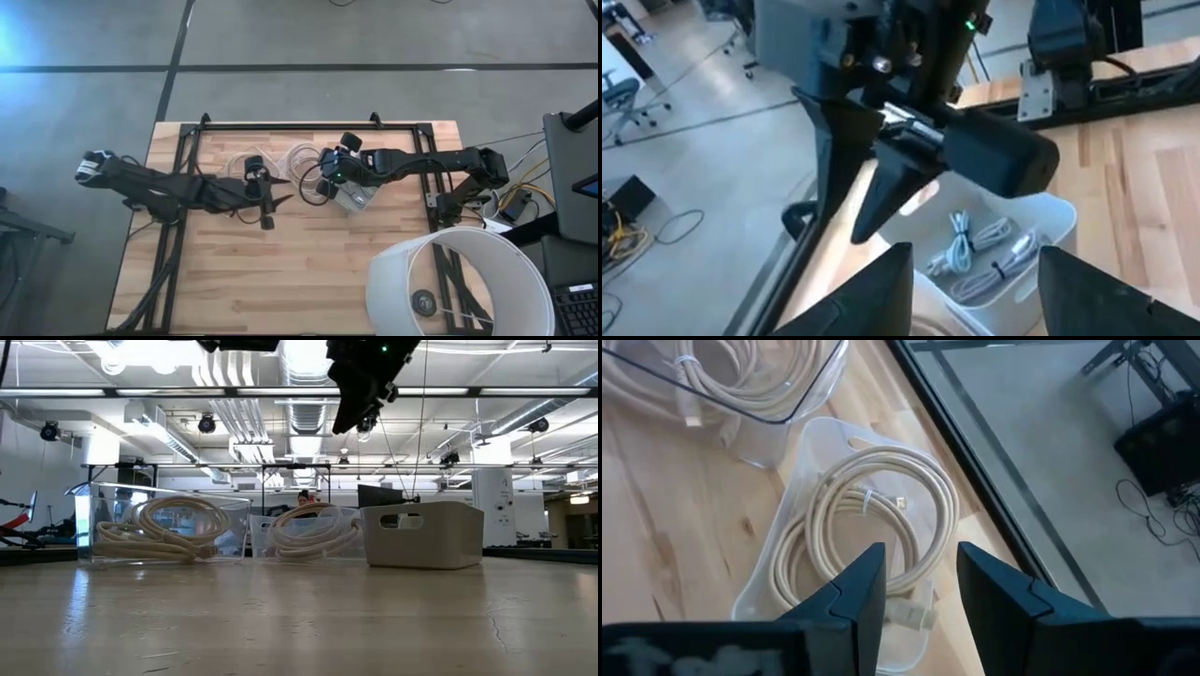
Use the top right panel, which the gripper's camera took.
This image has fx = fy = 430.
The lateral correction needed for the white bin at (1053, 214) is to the right.
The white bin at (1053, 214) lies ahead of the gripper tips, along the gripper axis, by 28.6 centimeters.
